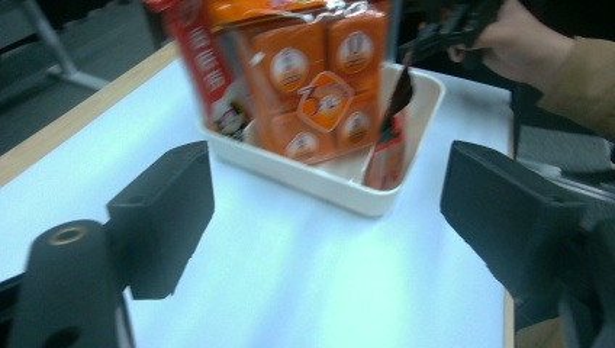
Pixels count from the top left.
So how far away from us is the surface at (16, 68) in this picture (cm)? Number only.
166.6
How far does the surface at (308, 287) lie from the point of view of this shot (cm)? Number only.
27.4
Looking at this photo, what's the depth of the surface at (401, 244) (cm)? Number only.
30.3
In this picture, how far from the camera is the surface at (469, 261) (cm)? Number only.
29.2
Please tell me the depth of the surface at (388, 155) as seen from the camera. (Unit: cm) Number only.
28.8
Give me the depth of the surface at (576, 64). (Unit: cm) Number only.
33.0
What distance is the surface at (67, 202) from the camera at (cm)? Number only.
32.7
